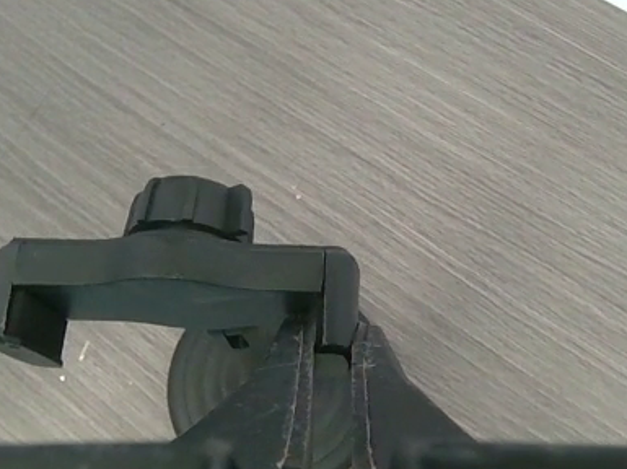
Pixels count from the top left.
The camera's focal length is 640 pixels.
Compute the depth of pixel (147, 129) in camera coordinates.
394 millimetres

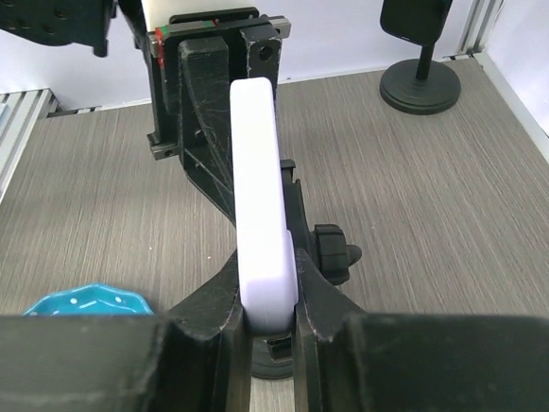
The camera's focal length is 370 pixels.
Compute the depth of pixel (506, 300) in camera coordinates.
351 millimetres

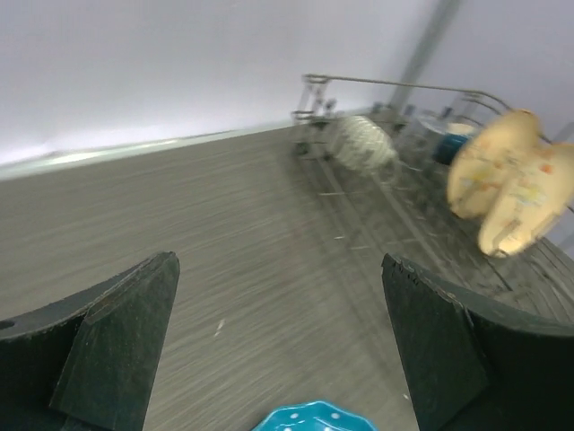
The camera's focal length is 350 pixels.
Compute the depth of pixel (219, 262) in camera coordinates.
483 millimetres

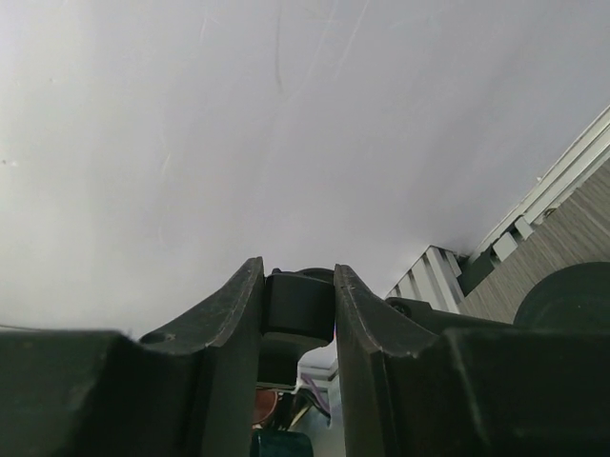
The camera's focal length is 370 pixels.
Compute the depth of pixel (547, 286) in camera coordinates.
245 millimetres

